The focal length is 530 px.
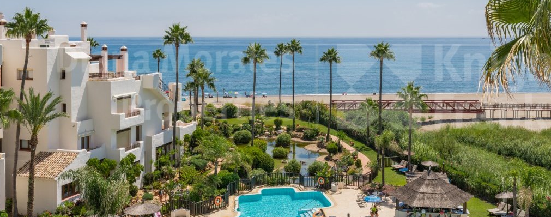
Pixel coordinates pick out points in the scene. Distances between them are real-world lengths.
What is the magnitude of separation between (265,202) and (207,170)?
6697mm

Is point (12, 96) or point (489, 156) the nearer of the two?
point (12, 96)

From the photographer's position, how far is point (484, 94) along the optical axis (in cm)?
768

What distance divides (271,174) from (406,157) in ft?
39.1

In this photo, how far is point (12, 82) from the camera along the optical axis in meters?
32.6

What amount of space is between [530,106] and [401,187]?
49.7 meters

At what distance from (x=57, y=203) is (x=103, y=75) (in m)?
10.2

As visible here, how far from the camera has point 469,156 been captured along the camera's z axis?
38.9m

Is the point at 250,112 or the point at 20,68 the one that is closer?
the point at 20,68

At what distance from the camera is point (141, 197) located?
33464 mm

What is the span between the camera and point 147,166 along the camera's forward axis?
3829 centimetres

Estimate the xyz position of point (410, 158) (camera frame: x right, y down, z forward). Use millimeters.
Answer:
(10461, 3886, 40210)

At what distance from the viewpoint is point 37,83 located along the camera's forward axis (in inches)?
1265

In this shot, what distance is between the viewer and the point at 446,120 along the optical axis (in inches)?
2454

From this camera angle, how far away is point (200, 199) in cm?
3177

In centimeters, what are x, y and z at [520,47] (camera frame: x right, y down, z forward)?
(355, -88, 738)

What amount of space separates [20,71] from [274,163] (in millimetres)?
20212

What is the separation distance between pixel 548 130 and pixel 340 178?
24.5 meters

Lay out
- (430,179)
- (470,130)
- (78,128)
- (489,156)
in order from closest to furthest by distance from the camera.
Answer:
(430,179), (78,128), (489,156), (470,130)

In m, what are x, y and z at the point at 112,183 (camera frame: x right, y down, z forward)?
(-5.86, 2.70, 19.80)

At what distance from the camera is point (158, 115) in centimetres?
4093

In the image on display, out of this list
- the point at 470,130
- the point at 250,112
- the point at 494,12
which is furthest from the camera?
the point at 250,112
